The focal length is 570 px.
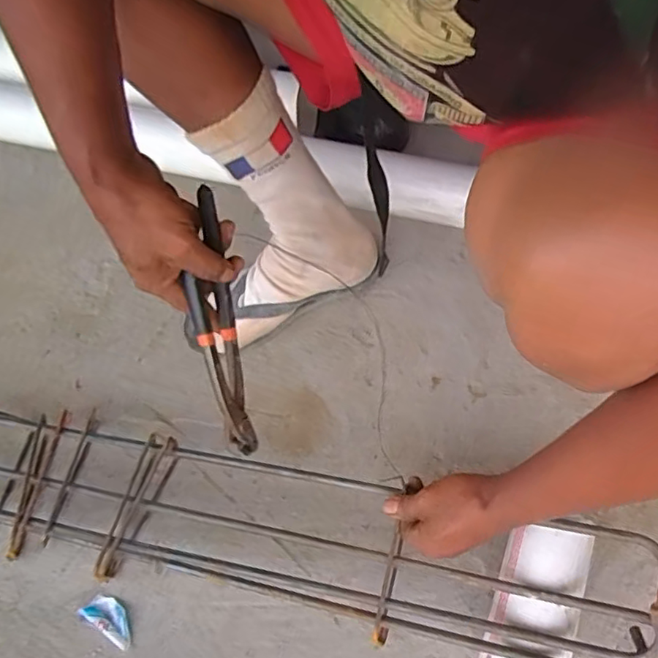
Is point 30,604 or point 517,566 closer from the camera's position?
point 517,566

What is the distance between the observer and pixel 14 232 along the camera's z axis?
2.820 ft

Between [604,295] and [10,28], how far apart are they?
365 millimetres

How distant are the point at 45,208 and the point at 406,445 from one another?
2.056 feet

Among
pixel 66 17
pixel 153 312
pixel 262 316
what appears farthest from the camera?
pixel 153 312

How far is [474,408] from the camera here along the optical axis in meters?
0.633

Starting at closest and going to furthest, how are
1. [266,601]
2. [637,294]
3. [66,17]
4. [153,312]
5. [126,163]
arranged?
[637,294] → [66,17] → [126,163] → [266,601] → [153,312]

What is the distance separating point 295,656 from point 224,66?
1.793 ft

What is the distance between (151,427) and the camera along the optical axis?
0.666m

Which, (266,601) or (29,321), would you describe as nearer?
(266,601)

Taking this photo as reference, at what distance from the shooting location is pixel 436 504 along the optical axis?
0.440 m

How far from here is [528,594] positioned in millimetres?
441

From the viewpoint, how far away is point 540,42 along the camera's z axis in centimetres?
24.1

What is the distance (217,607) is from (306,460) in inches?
6.92

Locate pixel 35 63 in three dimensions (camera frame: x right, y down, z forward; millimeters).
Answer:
(-170, -152, 384)

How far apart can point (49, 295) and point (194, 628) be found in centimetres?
48.7

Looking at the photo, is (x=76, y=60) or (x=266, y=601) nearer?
(x=76, y=60)

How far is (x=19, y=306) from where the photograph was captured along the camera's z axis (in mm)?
799

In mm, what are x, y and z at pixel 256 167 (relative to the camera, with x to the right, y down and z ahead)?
(-65, -151, 592)

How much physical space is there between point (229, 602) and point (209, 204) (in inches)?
14.59

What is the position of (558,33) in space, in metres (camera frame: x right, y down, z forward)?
(0.092, -0.113, 0.232)

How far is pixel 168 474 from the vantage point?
0.632 meters

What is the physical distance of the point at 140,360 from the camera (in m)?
0.724
